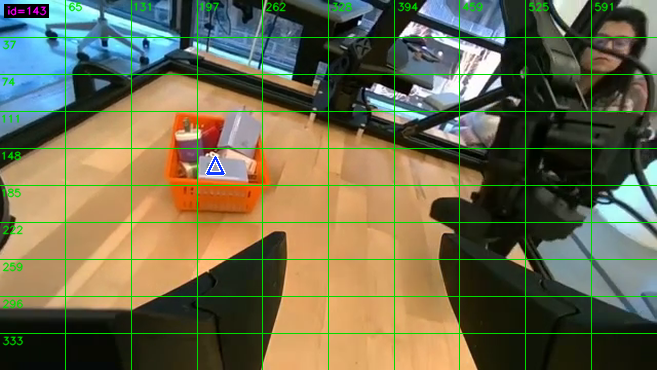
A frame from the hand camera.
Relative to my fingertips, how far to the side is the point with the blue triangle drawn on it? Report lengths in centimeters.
left: 14.7
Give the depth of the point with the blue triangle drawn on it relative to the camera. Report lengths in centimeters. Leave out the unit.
39.1
